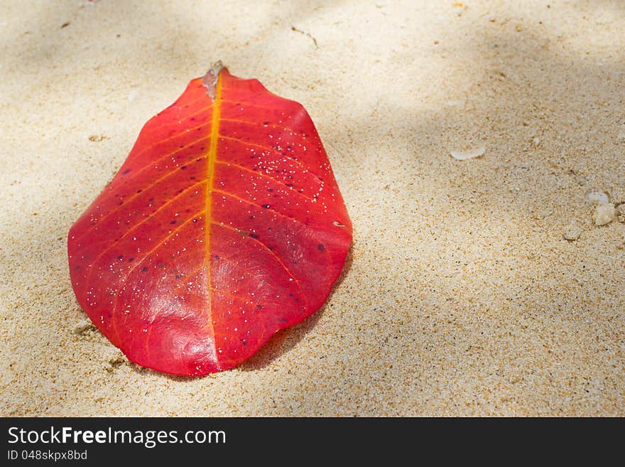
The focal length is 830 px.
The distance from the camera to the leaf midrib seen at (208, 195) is 38.7cm.
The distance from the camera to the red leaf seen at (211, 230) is 37.6cm.
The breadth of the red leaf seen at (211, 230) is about 14.0cm.
